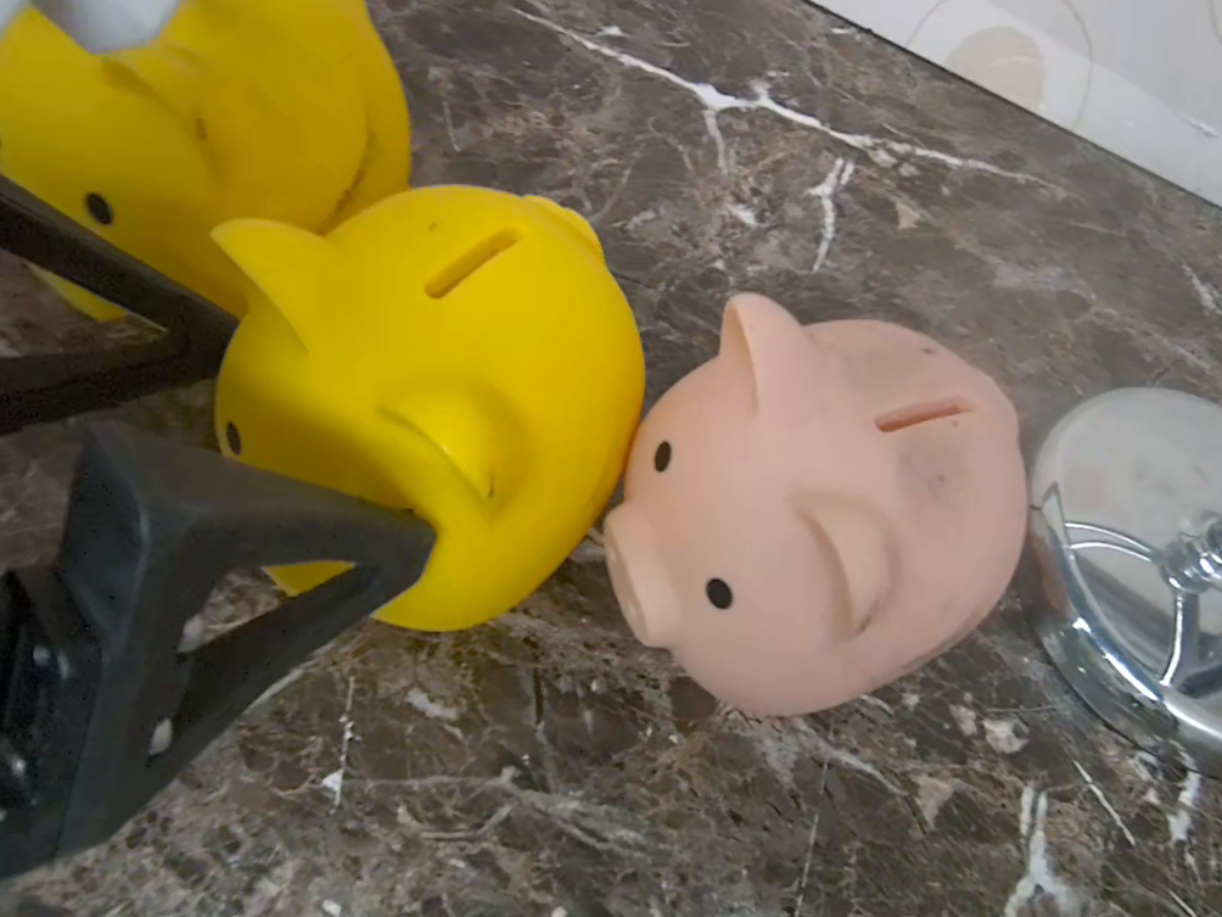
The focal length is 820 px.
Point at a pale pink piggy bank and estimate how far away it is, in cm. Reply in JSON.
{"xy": [819, 519], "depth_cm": 18.9}
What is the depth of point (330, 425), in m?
0.179
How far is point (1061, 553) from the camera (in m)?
0.295
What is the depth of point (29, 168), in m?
0.209
